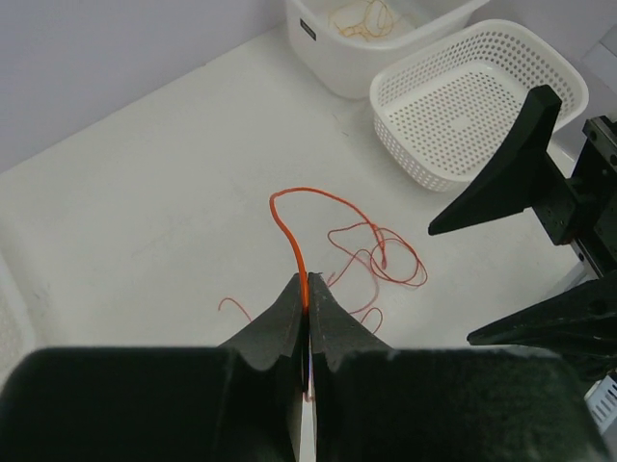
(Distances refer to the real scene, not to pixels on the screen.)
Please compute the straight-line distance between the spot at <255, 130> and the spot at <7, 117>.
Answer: Approximately 37.3 cm
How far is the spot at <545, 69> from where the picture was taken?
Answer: Approximately 67.9 cm
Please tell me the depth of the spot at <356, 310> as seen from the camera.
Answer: Approximately 55.8 cm
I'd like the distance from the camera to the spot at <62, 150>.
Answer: Approximately 63.7 cm
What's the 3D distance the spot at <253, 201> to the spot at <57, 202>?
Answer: Approximately 31.3 cm
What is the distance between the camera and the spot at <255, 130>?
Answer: Approximately 67.0 cm
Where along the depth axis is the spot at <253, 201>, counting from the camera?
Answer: Approximately 61.7 cm
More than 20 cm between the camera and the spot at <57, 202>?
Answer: Yes
